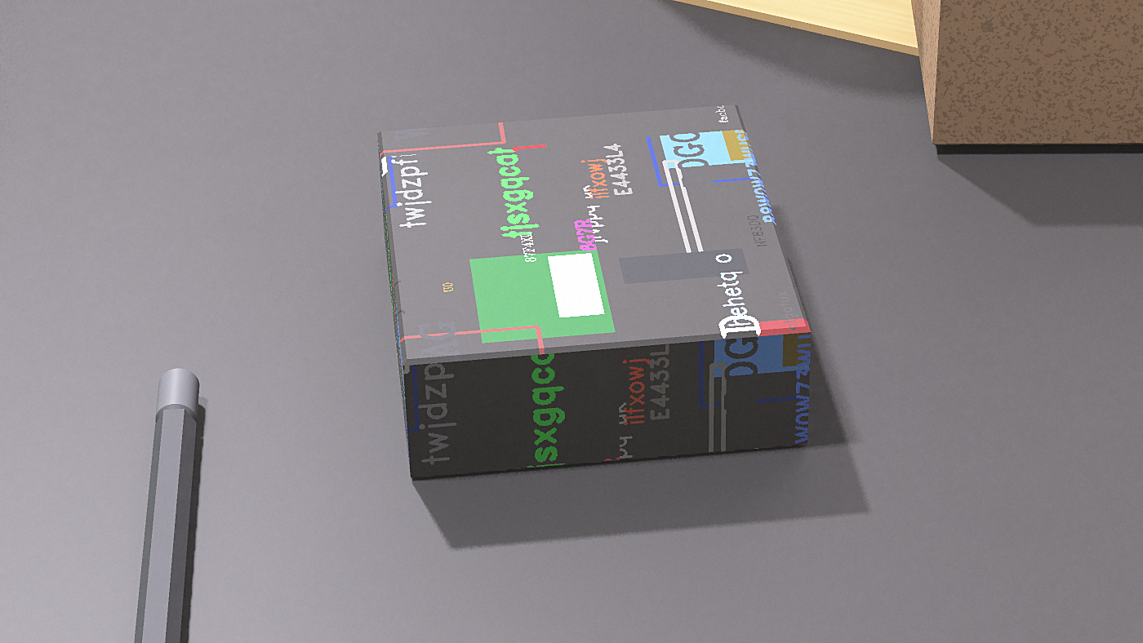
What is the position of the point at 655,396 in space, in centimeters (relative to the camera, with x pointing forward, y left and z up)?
(52.1, -1.5, -1.4)

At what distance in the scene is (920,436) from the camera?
533mm

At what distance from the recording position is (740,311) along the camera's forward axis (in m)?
0.522

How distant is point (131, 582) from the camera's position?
0.503 meters

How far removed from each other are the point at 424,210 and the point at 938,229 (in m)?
0.113

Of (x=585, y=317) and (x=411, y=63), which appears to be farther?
(x=411, y=63)

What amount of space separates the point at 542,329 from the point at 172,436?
0.236ft

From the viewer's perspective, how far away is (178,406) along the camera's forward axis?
21.03 inches

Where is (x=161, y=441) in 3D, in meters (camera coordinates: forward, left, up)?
(0.525, 0.076, -0.022)

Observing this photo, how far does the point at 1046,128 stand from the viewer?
2.011ft

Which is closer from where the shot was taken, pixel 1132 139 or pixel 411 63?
pixel 1132 139

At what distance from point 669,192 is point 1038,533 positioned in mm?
102

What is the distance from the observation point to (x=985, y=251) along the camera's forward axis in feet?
1.921

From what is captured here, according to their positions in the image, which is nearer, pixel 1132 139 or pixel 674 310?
pixel 674 310

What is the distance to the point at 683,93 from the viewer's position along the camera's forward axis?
2.108 ft

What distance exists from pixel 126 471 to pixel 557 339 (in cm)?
8.5

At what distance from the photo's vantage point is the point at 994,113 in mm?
611
